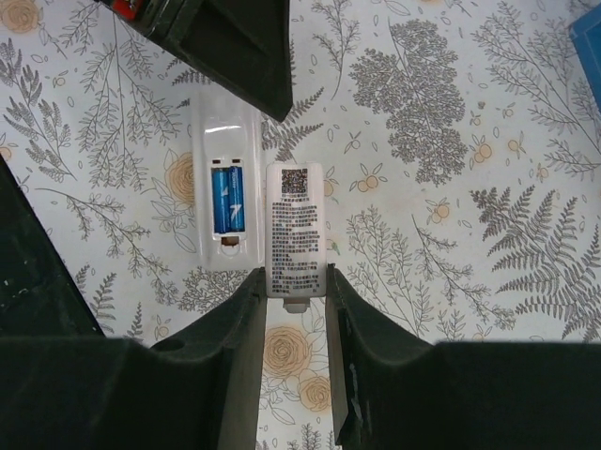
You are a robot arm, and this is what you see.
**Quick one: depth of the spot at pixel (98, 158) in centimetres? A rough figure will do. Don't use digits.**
Twenty-seven centimetres.

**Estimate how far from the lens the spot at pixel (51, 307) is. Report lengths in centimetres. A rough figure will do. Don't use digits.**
Twenty-seven centimetres.

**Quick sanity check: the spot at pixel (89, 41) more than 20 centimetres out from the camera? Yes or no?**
Yes.

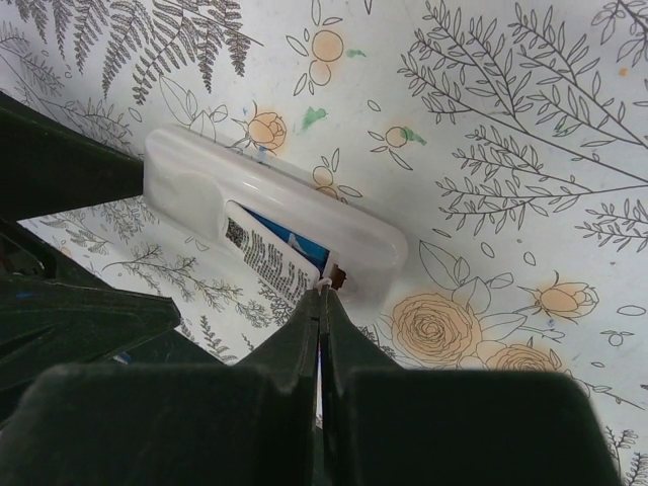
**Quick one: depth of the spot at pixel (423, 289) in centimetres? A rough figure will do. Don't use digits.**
Eighteen centimetres.

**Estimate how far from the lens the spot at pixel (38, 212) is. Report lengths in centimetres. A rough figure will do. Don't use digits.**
Twenty centimetres.

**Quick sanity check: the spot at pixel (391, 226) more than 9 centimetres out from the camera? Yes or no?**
Yes.

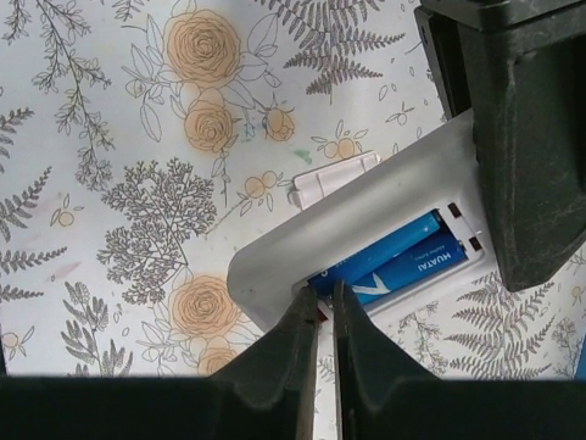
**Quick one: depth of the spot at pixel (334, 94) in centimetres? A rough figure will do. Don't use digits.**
Twenty-nine centimetres.

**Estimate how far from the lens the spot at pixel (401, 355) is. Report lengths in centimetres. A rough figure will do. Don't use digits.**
Nine centimetres.

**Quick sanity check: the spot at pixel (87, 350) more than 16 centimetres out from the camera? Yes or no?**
Yes.

